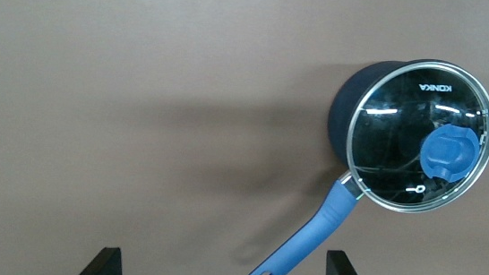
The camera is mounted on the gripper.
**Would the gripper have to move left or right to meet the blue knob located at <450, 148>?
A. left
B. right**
B

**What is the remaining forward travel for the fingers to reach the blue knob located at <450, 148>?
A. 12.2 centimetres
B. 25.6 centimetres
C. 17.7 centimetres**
C

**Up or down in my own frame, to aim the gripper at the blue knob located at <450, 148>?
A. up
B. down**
A

